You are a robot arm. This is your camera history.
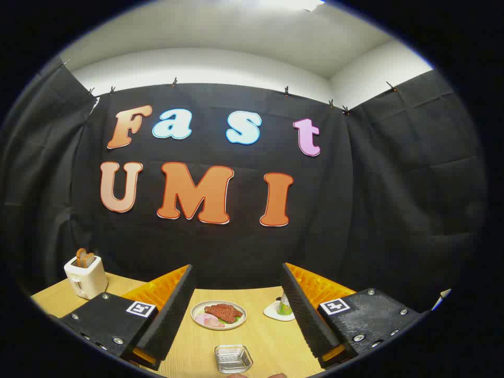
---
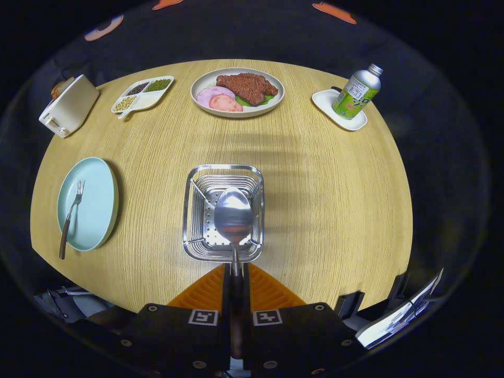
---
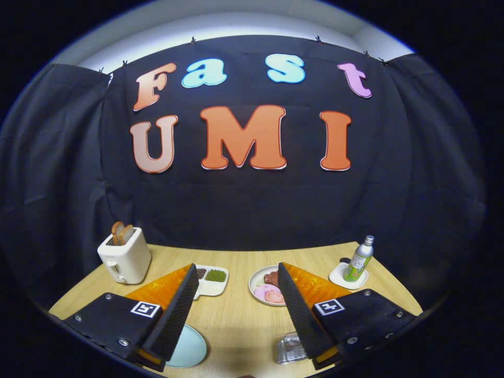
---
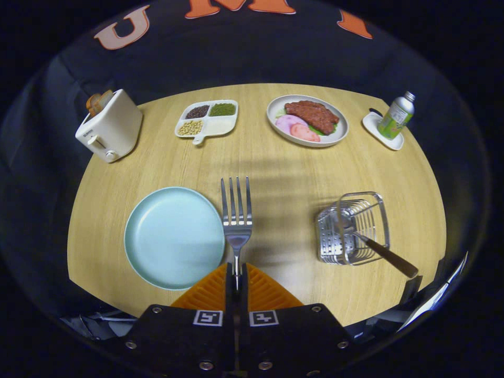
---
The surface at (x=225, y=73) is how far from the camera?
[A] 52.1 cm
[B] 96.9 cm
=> A
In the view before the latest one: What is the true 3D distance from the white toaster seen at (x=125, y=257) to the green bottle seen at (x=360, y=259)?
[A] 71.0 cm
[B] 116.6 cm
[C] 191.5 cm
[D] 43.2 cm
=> A
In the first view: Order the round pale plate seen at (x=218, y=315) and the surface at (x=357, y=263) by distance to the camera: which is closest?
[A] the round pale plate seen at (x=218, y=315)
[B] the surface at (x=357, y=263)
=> A
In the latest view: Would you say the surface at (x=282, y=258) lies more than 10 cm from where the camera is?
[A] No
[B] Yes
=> B
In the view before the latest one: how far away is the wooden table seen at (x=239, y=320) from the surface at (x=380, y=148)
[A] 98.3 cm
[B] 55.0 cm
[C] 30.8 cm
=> A
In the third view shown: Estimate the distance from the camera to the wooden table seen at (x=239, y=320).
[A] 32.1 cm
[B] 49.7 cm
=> A
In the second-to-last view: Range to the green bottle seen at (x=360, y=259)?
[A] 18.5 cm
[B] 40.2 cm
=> B
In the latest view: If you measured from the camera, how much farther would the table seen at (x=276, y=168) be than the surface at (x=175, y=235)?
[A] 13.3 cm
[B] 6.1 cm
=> B
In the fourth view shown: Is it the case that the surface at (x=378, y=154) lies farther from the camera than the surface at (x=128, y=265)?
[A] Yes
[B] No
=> A
